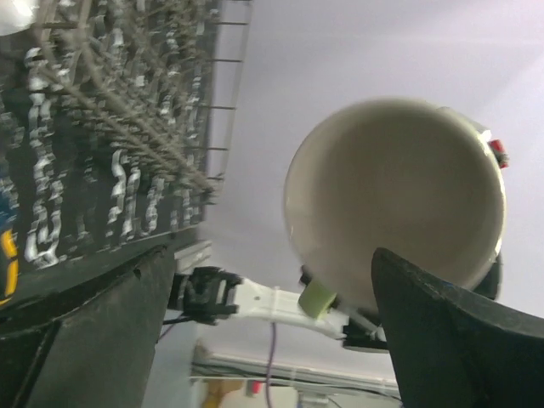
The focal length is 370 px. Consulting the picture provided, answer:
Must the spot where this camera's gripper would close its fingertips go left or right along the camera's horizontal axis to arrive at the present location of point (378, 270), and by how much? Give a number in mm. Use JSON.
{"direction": "right", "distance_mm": 40}

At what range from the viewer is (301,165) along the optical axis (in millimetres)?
158

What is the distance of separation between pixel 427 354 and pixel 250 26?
2.934ft

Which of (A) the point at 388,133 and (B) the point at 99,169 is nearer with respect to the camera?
(A) the point at 388,133

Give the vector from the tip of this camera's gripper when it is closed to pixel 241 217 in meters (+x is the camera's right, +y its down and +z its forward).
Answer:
(-0.071, 0.012, 0.733)

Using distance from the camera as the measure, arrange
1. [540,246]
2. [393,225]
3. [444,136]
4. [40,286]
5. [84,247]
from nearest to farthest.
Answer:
[444,136], [393,225], [40,286], [84,247], [540,246]

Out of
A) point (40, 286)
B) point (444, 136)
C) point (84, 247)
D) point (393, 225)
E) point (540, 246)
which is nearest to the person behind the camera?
point (444, 136)

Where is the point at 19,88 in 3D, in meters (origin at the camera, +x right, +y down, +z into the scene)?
(-0.226, -0.103, 0.329)

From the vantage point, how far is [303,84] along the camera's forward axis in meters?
0.846

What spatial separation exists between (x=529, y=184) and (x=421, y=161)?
0.798 m

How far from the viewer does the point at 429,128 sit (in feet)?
0.460

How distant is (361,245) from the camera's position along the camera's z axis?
0.549ft

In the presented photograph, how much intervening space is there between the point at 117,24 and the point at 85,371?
489 millimetres

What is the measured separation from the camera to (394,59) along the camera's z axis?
81.4 centimetres

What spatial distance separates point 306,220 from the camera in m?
0.166

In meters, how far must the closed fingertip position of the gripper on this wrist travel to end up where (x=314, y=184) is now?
0.037

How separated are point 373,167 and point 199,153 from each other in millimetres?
677

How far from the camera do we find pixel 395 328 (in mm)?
116

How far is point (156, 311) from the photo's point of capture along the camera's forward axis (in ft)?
0.422

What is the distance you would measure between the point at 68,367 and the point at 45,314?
0.039 ft

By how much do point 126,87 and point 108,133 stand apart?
7.6cm

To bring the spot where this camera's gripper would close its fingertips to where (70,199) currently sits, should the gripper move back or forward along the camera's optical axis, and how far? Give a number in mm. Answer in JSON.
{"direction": "forward", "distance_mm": 260}

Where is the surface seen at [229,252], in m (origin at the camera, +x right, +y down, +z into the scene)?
(-0.101, 0.118, 0.892)

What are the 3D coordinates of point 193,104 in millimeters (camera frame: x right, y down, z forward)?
(-157, -199, 741)

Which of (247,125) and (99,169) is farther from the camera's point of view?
(247,125)

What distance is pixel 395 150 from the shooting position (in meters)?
0.152

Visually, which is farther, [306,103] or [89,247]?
[306,103]
